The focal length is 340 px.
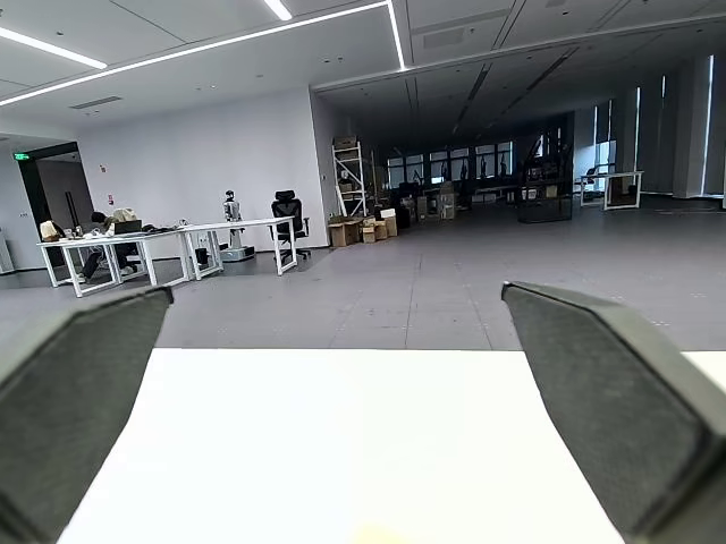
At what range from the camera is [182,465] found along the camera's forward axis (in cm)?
34.6

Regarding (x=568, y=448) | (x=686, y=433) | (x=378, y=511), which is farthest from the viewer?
(x=378, y=511)

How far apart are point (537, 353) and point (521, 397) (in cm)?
37.9

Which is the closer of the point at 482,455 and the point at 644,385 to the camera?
the point at 644,385

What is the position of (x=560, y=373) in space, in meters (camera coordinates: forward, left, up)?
(0.073, -0.042, -0.019)

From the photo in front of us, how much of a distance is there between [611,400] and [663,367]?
0.011m

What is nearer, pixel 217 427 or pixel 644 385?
pixel 644 385

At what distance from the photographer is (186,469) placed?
338 millimetres

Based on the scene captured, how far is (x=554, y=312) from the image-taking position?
74mm

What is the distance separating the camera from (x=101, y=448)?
6.9cm

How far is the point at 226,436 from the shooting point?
0.386 m

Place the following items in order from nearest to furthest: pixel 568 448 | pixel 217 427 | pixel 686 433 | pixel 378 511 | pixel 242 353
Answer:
pixel 686 433
pixel 568 448
pixel 378 511
pixel 217 427
pixel 242 353

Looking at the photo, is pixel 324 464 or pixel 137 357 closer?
pixel 137 357

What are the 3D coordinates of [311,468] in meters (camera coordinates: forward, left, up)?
(0.328, 0.046, -0.175)

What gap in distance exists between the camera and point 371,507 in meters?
0.279

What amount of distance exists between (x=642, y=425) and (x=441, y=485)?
28.3 centimetres

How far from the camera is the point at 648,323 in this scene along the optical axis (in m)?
0.061

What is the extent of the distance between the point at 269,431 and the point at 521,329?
36.9cm

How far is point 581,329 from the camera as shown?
0.216ft

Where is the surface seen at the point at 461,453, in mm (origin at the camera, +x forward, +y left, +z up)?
(328, -97, -161)

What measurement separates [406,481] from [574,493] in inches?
5.22

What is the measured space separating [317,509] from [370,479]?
0.052 m

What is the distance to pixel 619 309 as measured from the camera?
64 millimetres
